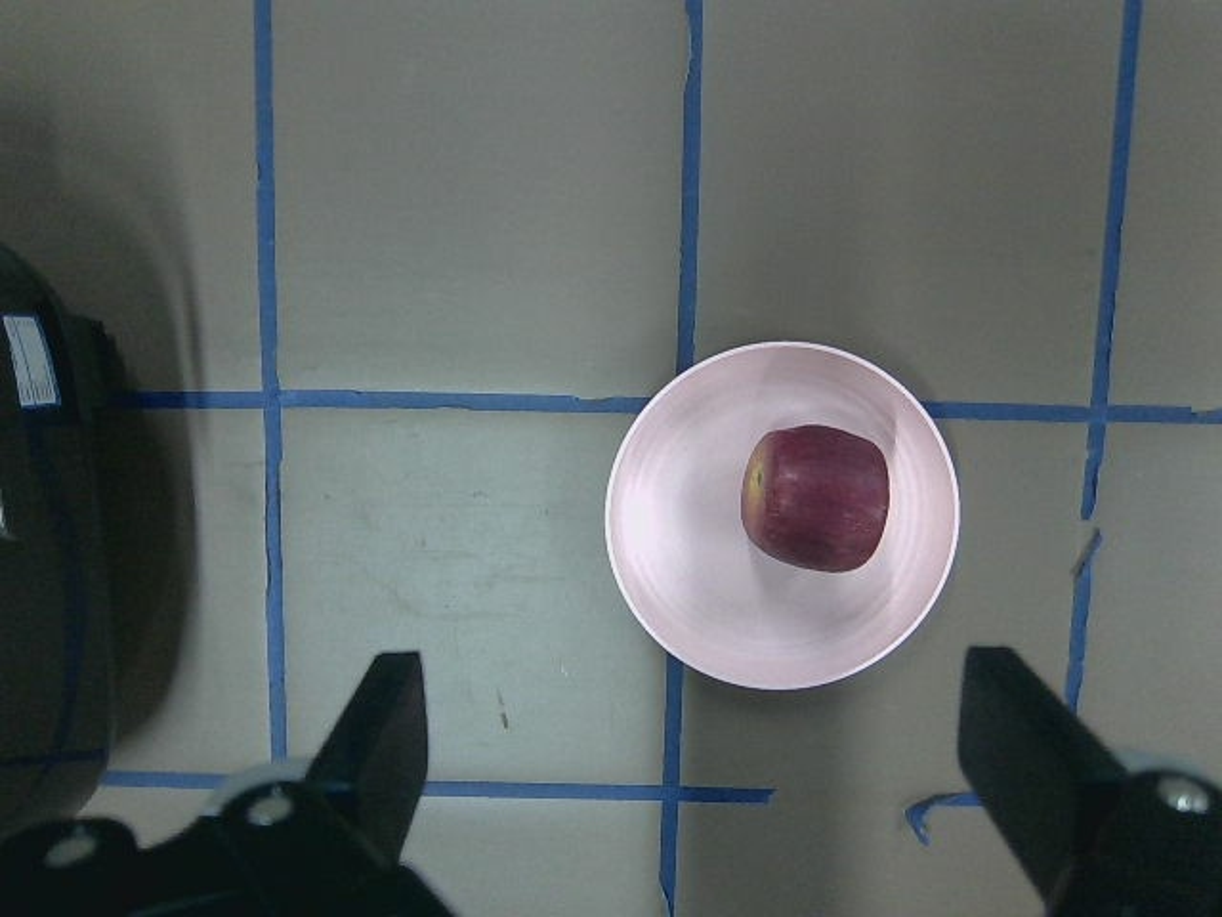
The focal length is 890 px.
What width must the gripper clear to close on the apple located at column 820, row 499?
7.8 centimeters
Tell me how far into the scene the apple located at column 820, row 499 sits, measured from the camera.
43.7 centimeters
